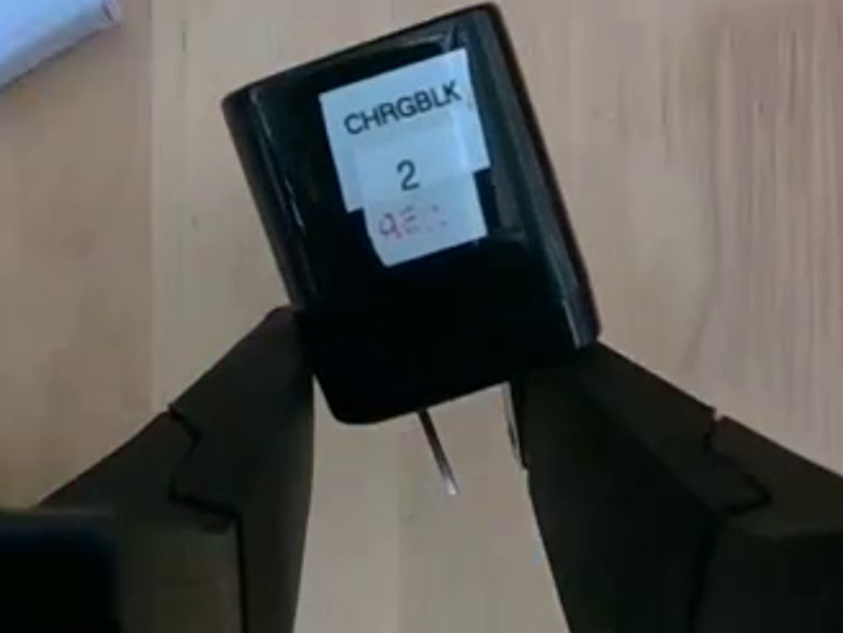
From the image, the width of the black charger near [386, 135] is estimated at 1.2 in.
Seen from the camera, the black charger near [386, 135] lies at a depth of 3.3 in.
